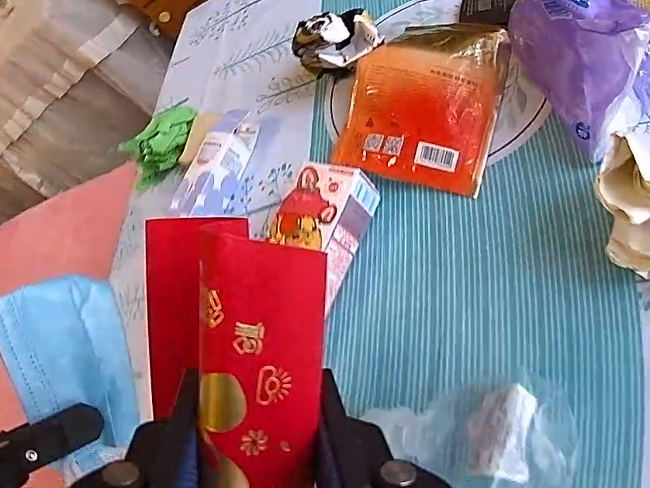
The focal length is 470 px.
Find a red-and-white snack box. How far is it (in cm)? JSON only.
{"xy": [324, 205], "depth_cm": 30.2}
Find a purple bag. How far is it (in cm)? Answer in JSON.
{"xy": [576, 33], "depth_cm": 20.3}
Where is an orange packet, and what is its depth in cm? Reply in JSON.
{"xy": [419, 105], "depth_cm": 30.8}
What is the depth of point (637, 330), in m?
0.19
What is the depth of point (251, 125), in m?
0.44
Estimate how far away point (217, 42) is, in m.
0.56
